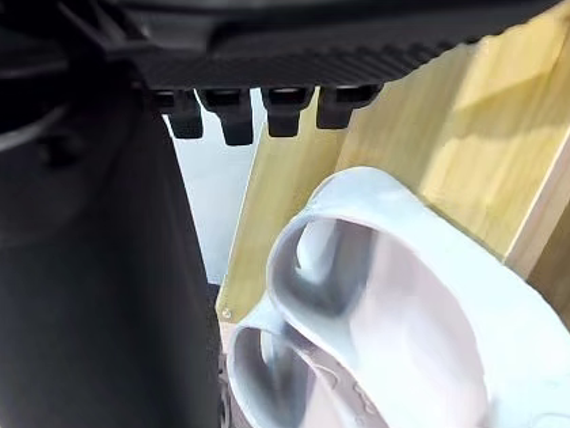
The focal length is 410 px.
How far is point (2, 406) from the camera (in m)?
0.06
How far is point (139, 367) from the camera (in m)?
0.06
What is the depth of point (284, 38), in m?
0.06
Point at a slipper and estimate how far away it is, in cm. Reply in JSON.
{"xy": [467, 363], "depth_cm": 14.1}
